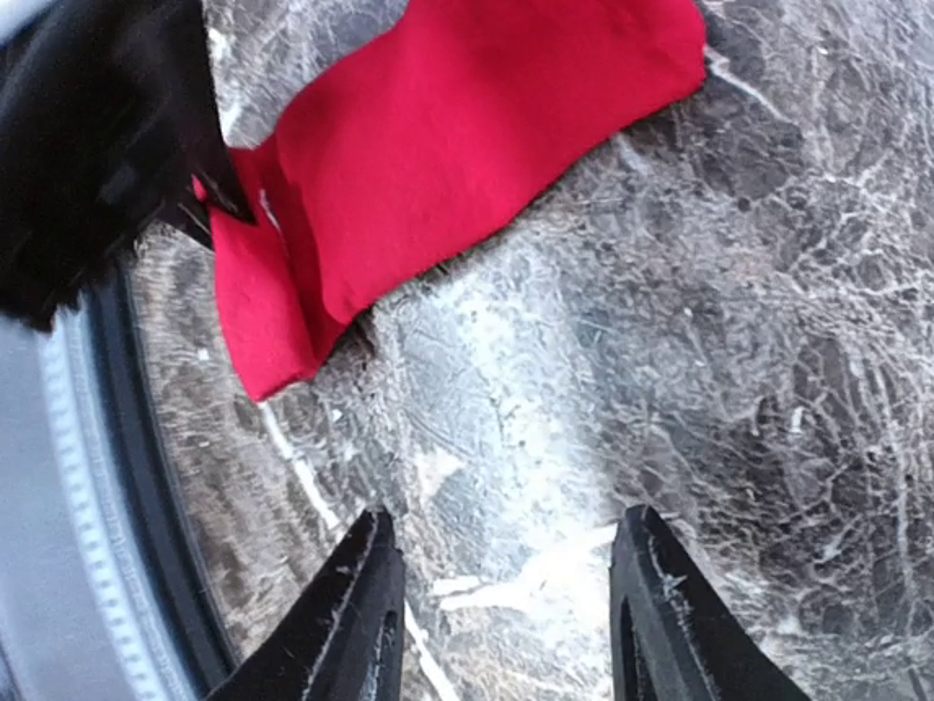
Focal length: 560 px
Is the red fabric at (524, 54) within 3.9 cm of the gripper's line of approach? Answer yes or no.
No.
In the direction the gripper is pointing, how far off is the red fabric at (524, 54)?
Approx. 9.8 cm.
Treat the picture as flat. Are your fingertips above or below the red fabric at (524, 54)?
Below.
